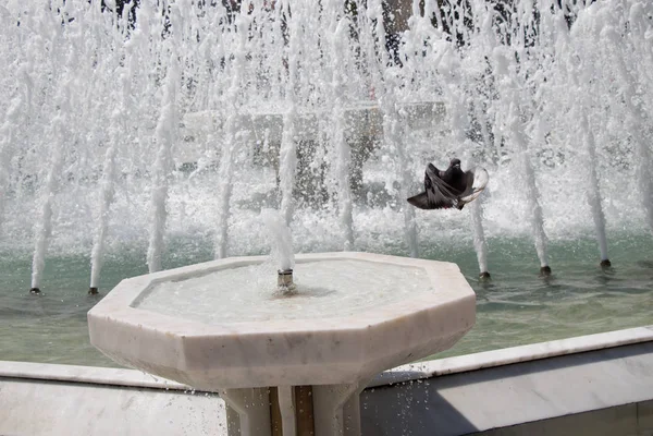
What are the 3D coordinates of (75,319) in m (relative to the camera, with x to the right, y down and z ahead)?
(-1.56, 0.63, 5.63)

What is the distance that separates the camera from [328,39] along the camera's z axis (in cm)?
897

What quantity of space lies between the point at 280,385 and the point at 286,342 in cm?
18

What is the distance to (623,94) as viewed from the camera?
24.0 ft

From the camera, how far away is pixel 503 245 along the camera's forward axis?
7.61 metres

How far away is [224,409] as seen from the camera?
11.3 feet

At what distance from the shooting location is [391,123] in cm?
798

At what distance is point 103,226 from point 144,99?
577 centimetres

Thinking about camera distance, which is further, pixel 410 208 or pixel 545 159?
pixel 545 159

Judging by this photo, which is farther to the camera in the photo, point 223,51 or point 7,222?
point 223,51

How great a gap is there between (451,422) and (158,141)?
4.56m

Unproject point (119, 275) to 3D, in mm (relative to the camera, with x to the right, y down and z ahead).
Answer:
(-1616, 445, 7039)

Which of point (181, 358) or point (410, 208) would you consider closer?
point (181, 358)

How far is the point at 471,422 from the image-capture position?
3430 mm

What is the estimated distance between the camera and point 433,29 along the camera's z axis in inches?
346

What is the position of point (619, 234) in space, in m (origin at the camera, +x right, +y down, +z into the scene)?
(2.52, 0.14, 7.75)

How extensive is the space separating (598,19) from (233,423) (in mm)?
5954

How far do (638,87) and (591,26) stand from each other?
58.5 inches

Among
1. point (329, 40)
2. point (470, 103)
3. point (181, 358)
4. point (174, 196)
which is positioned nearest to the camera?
point (181, 358)

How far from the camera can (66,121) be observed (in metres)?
8.23

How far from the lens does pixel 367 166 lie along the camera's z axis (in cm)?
1187

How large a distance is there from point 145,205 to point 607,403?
7384 millimetres

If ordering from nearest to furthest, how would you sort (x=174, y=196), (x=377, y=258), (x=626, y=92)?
(x=377, y=258)
(x=626, y=92)
(x=174, y=196)
